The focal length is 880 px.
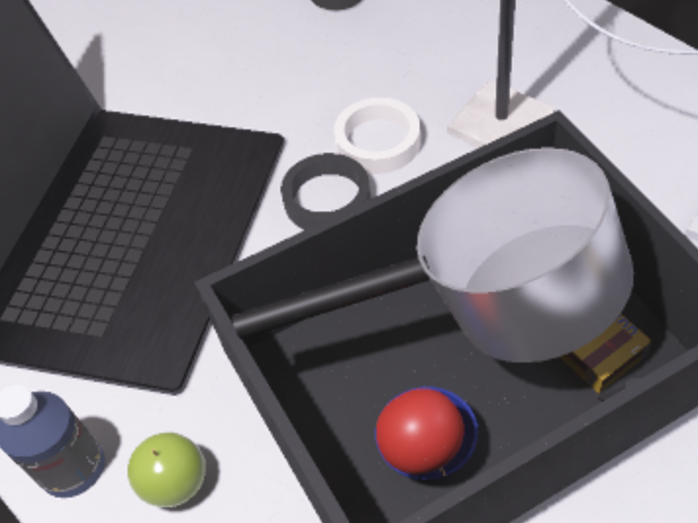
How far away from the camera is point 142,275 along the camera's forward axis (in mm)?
949

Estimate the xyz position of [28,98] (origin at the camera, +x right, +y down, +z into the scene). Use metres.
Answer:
(-0.341, -0.172, 0.998)

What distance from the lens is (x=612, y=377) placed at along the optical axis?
2.650 feet

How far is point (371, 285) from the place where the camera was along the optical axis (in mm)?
744

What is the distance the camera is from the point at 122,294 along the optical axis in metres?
0.936

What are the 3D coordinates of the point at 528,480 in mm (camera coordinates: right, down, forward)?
(146, 179, 695)

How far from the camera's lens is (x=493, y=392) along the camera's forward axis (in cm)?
82.9

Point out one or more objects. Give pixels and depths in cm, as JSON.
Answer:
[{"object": "bottle", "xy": [48, 441], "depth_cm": 74.6}, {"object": "laptop", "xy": [36, 200], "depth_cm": 100.9}, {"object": "pot", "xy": [500, 247], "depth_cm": 84.7}]

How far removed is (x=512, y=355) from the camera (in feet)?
2.416

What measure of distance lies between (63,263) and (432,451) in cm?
47.5

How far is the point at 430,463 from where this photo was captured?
2.346ft

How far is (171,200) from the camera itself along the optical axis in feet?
3.309
